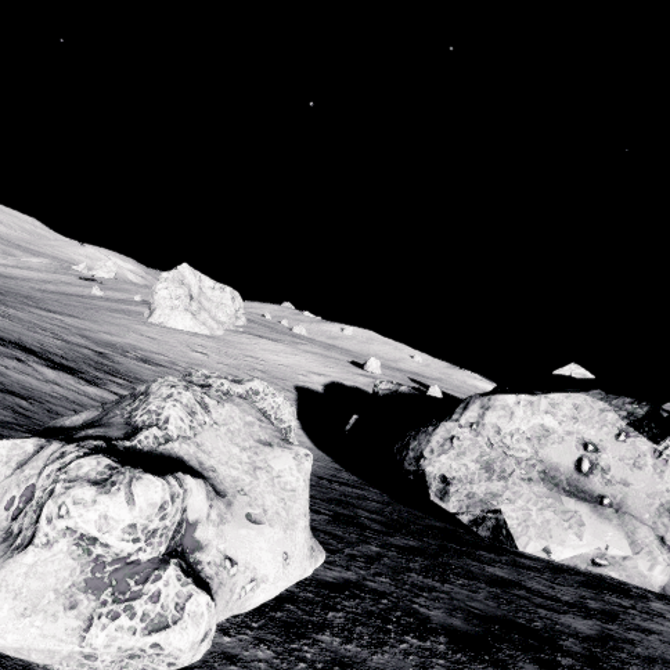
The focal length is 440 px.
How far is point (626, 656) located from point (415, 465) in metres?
7.93

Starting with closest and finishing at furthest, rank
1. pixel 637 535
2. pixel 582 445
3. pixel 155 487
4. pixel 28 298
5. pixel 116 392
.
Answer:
pixel 155 487 < pixel 637 535 < pixel 582 445 < pixel 116 392 < pixel 28 298

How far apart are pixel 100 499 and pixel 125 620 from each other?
40.9 inches

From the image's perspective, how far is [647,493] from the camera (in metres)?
12.0

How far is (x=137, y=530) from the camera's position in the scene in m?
3.62

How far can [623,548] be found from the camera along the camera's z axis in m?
11.5

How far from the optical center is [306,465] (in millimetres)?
7108

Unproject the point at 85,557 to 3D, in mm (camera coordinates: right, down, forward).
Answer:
(-2093, 1865, 3559)

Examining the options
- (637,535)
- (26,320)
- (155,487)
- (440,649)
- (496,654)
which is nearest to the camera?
(155,487)

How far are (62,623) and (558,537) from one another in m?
12.5

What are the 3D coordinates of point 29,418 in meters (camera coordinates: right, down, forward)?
(-8.04, 2.23, 11.28)

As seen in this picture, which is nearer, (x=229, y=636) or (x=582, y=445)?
(x=229, y=636)

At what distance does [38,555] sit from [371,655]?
4.31m

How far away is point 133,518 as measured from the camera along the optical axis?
356cm

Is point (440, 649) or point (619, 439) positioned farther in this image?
point (619, 439)

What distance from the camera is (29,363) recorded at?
60.6 feet

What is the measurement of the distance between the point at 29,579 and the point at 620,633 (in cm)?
1160

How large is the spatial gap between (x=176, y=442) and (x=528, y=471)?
38.8 ft

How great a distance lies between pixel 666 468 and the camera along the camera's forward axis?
39.1 feet

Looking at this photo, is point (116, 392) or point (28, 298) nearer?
point (116, 392)

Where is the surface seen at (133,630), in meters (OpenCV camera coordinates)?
(-1.67, 2.45, 3.51)

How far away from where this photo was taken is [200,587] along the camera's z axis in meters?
3.90

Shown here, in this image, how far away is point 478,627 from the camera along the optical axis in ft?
24.9
